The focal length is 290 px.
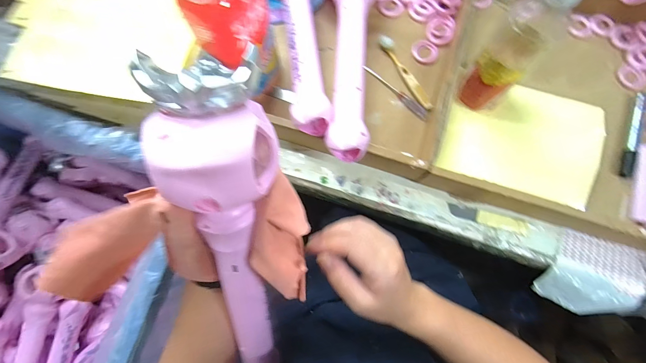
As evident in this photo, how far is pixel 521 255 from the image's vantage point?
38.7 cm

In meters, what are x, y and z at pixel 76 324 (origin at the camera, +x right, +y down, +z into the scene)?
(-0.503, 0.291, 0.585)

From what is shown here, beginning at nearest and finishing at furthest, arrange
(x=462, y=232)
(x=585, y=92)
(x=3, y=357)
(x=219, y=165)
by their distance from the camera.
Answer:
(x=219, y=165), (x=462, y=232), (x=585, y=92), (x=3, y=357)

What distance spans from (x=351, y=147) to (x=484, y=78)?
0.206 metres

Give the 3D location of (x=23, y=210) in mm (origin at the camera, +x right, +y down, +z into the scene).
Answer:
(-670, 65, 642)

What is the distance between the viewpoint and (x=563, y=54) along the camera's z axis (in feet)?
1.455

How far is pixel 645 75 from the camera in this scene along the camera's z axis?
0.437 m

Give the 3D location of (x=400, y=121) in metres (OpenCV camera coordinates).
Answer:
(0.117, -0.090, 0.432)

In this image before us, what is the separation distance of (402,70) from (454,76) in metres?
0.081

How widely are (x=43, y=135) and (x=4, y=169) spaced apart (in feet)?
1.137

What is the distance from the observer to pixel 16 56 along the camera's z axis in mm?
381

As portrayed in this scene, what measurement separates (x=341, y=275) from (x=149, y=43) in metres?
0.419

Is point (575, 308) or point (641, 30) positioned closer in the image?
point (575, 308)

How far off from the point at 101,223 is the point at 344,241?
0.608 feet

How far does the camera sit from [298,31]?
14.75 inches

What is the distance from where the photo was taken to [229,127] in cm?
17.3

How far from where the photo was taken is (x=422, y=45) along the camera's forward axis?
0.454m

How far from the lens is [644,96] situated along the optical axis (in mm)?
425

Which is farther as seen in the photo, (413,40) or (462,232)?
(413,40)

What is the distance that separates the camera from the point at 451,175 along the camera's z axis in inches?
13.98

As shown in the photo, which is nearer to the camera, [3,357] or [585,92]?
[585,92]

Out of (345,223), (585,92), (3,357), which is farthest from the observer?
(3,357)

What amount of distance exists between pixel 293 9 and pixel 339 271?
0.346 m
